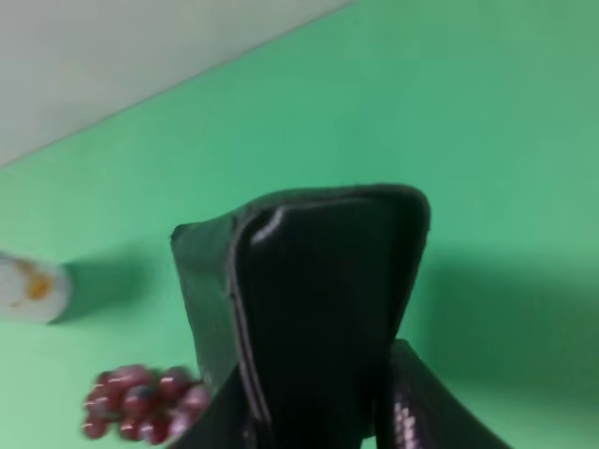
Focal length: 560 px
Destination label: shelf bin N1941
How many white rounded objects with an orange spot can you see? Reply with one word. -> One
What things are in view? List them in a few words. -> Dark object, red grape-like cluster, white rounded object, green surface, gripper
What depth does the camera see the surface at <46, 194> at in centimetres? Return JSON. -> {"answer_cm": 50.4}
Which one is deeper in the image, the spot @ <310, 300> or the surface at <34, 45>? Return JSON. -> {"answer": "surface at <34, 45>"}
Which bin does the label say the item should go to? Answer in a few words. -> Bin N1941
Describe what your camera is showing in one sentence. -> A dark, folded-looking object is at the gripper above a green surface, with a cluster of dark red grape-like balls and a white rounded object with an orange spot to the left.
